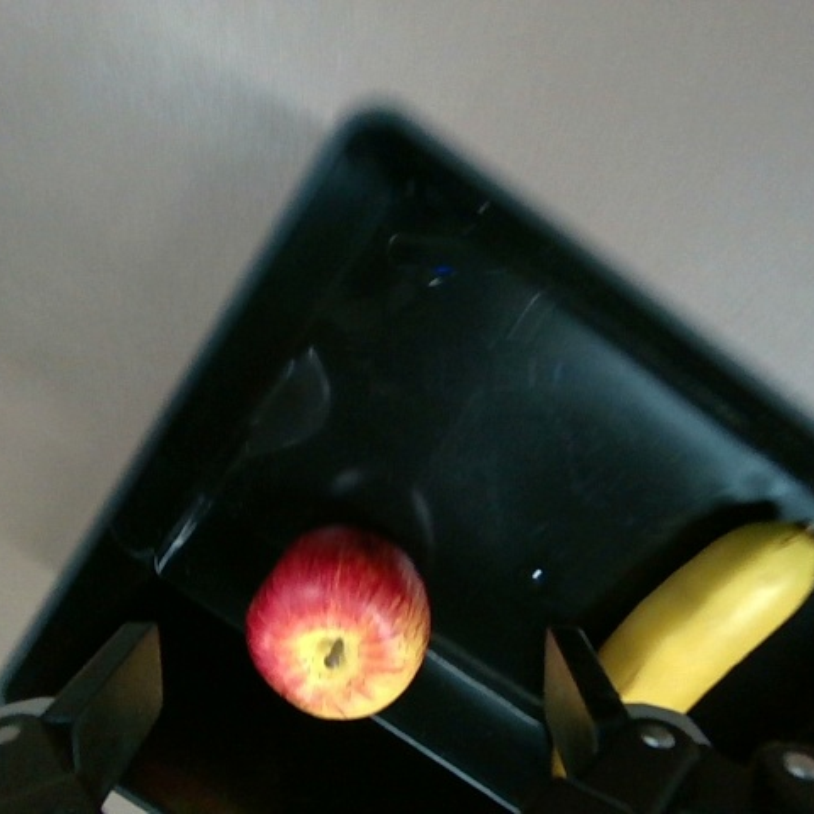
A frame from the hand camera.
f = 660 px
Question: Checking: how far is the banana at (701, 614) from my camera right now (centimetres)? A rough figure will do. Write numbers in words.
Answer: Twenty-six centimetres.

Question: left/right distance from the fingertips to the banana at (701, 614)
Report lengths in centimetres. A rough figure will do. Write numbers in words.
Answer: Thirteen centimetres right.

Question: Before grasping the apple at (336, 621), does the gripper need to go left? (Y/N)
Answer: Y.

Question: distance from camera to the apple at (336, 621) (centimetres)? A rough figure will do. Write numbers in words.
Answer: Twenty-four centimetres.

